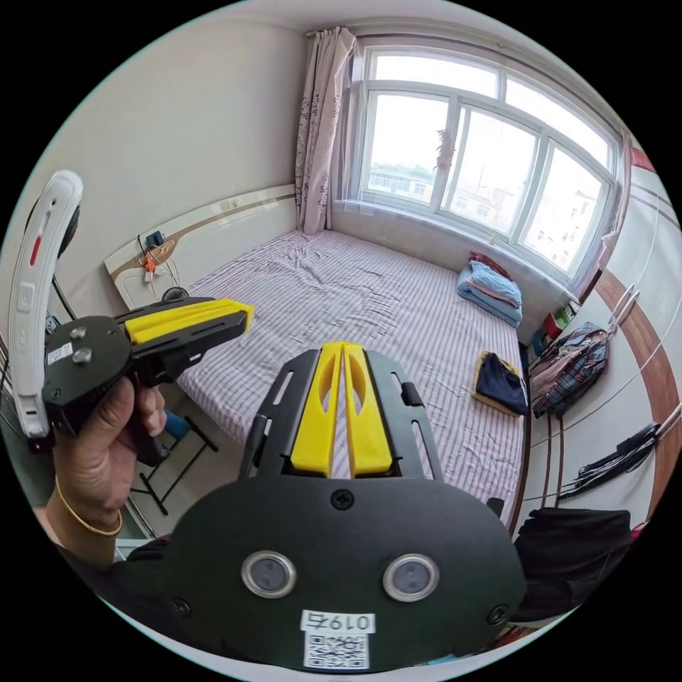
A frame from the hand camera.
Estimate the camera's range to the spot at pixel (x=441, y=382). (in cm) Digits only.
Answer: 89.0
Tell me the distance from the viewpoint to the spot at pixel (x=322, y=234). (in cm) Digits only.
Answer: 188.6
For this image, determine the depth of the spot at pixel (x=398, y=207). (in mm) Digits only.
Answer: 1665
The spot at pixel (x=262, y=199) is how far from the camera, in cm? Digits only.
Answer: 141.8
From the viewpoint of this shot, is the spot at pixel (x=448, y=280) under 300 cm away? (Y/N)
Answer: Y.
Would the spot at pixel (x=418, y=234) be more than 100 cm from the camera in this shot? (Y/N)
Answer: Y.
